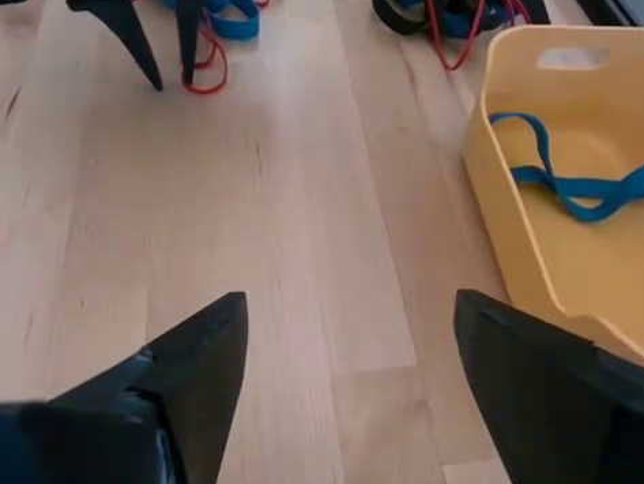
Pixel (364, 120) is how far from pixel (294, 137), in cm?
5cm.
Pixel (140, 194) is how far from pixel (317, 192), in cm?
11cm.
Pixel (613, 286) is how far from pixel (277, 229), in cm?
20cm.
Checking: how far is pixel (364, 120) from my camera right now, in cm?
32cm.
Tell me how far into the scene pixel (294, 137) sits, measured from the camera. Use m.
0.30m.
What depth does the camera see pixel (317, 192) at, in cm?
28cm.
